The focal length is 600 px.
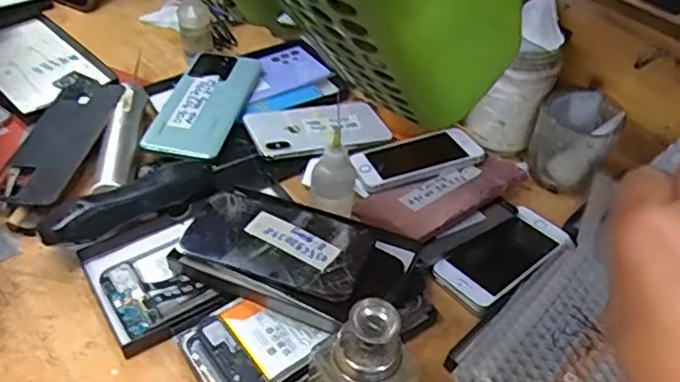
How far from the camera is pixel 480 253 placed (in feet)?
2.217

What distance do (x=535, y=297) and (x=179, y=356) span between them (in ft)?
0.872

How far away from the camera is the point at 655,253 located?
23.8 centimetres

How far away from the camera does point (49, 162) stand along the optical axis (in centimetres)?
52.5

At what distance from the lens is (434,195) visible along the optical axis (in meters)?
0.539

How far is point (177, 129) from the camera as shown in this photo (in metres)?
0.570

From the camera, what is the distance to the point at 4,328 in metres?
0.443

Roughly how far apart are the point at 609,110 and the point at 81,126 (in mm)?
479

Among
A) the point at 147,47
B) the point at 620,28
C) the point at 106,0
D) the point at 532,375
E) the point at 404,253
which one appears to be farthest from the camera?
the point at 106,0

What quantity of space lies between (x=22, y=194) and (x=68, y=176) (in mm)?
41

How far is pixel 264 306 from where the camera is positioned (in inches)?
17.33

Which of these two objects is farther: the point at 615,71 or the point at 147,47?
the point at 147,47

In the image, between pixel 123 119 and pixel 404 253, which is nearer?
pixel 404 253

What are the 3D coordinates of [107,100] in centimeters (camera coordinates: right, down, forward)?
(-22.3, -8.6, 57.7)

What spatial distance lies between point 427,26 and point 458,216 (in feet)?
1.176

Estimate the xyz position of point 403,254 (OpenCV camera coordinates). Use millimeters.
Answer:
(48, 48, 452)

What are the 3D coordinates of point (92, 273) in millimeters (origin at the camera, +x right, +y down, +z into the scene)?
(-195, 65, 475)

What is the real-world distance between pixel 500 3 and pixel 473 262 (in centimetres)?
50.3

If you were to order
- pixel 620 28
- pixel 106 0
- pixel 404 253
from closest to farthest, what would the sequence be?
pixel 404 253, pixel 620 28, pixel 106 0

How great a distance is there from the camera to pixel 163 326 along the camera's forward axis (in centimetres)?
43.9

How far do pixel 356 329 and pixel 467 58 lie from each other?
17.2cm

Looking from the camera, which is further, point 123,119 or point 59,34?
point 59,34

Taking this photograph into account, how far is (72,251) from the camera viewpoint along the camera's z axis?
1.593 feet
